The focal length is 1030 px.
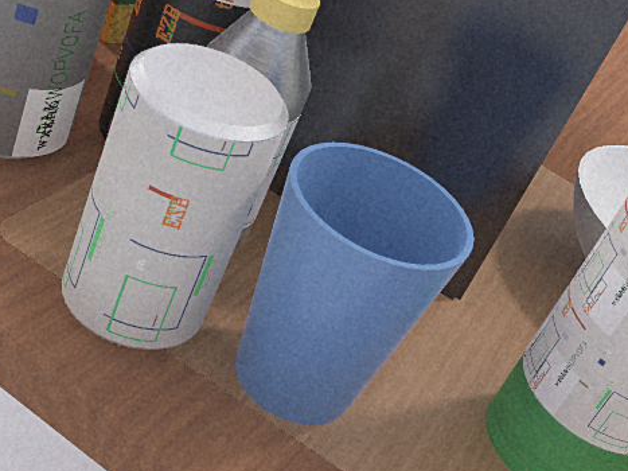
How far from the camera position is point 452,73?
0.53 metres

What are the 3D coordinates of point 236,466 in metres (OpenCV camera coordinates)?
(-0.032, 0.095, 0.430)

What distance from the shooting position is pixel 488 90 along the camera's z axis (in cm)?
52.2

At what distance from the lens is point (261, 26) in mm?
475

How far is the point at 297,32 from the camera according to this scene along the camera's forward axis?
0.48 meters

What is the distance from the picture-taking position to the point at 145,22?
526mm

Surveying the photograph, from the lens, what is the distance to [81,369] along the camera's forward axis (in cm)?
44.1

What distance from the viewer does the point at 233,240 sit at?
442 mm

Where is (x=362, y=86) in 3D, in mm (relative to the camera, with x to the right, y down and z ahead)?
(26, -79, 550)

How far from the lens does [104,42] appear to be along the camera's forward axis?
660 mm
